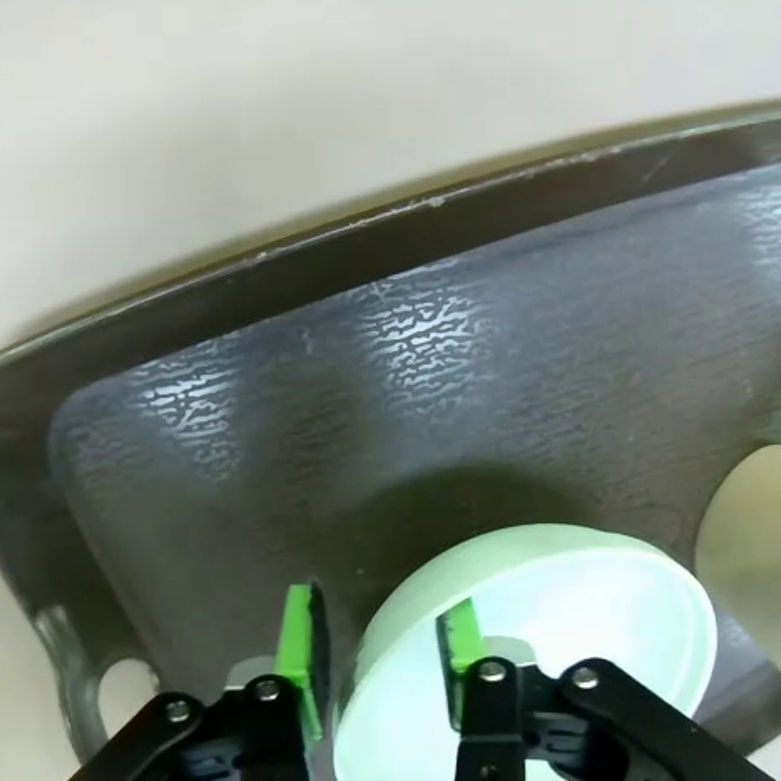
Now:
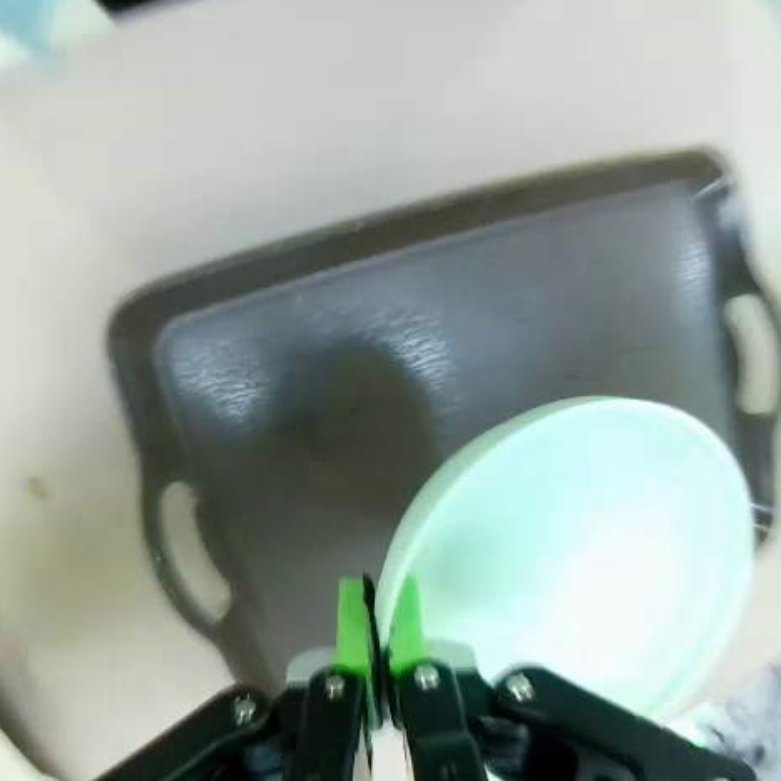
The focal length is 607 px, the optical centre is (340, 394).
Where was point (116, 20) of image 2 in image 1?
out of view
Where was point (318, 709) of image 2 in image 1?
on the gripper
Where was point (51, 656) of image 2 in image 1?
out of view
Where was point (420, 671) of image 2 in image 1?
on the gripper
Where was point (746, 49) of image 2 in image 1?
out of view
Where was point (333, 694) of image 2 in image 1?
on the gripper
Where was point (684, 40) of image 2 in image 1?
out of view
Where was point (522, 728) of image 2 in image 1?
on the gripper
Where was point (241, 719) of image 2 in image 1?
on the gripper
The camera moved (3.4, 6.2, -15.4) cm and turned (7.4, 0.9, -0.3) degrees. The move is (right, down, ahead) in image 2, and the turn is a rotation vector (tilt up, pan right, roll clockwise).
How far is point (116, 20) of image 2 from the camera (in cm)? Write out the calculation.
In image 1: out of view, so can't triangulate
Depth by eye ≈ 27.0 cm
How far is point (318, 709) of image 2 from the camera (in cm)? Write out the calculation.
In image 1: it moves with the camera, so can't triangulate
Depth by eye ≈ 9.5 cm
